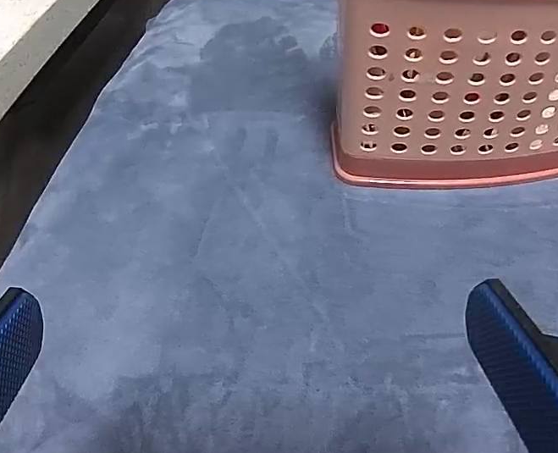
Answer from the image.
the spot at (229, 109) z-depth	39 centimeters
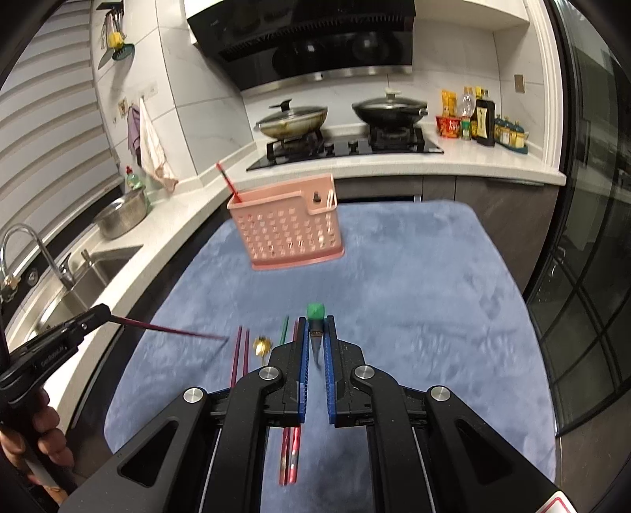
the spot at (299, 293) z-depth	41 centimeters
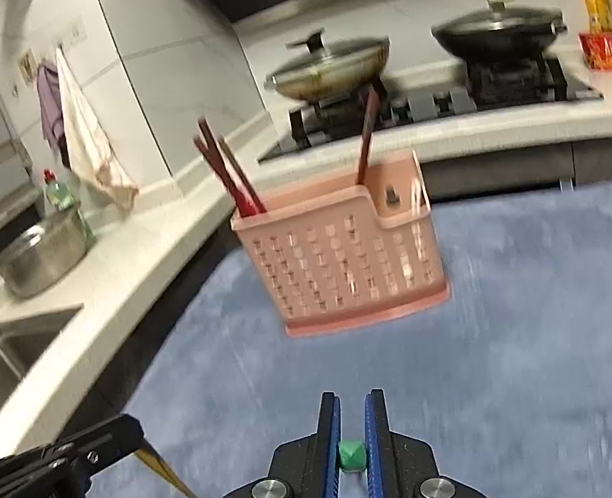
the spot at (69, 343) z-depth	54 centimeters
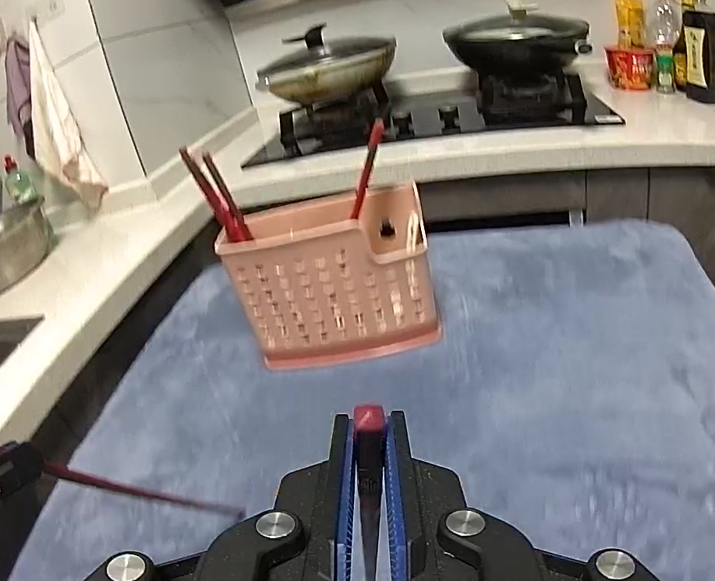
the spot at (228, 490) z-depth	38 centimeters
